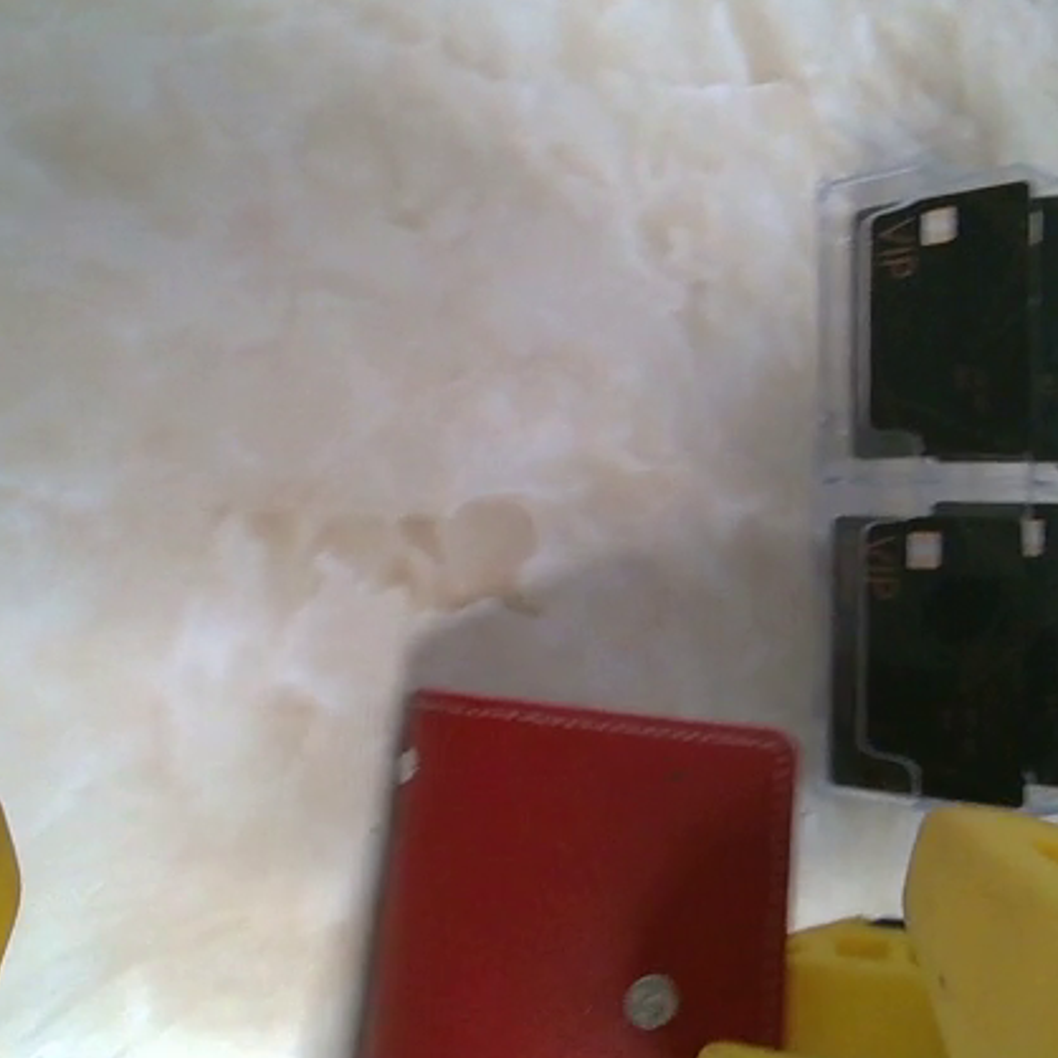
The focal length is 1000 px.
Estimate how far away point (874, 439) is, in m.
0.32
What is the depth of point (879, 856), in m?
0.33
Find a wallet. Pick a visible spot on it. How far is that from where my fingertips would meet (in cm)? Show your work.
Where the fingertips would meet: pixel (462, 850), depth ≈ 9.4 cm
Wallet: pixel (585, 887), depth ≈ 19.1 cm
Forward = object depth − fingertip depth = 19.1 − 9.4 = 9.7 cm
Right of the fingertips ≈ 2.5 cm
Down from the fingertips ≈ 4.3 cm
Distance = √(forward² + right² + down²) = √(9.7² + 2.5² + 4.3²) = 10.9 cm
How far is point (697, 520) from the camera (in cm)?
28.1
